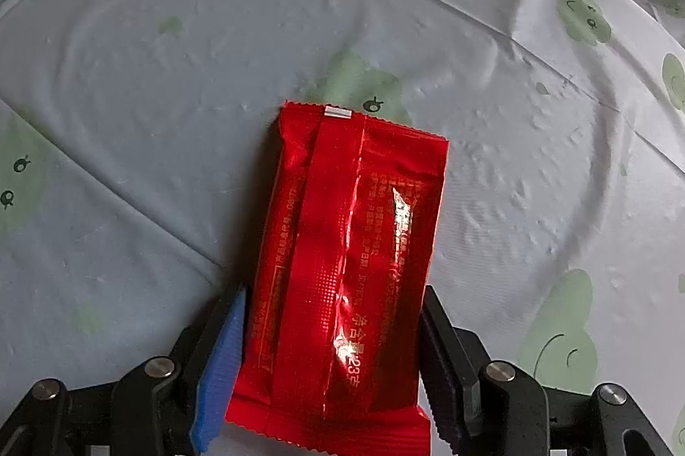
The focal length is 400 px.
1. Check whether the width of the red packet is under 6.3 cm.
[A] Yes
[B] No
[A] Yes
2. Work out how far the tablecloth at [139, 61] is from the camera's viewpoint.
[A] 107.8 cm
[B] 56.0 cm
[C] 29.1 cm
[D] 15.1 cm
[D] 15.1 cm
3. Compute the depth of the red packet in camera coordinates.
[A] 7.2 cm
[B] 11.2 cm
[B] 11.2 cm
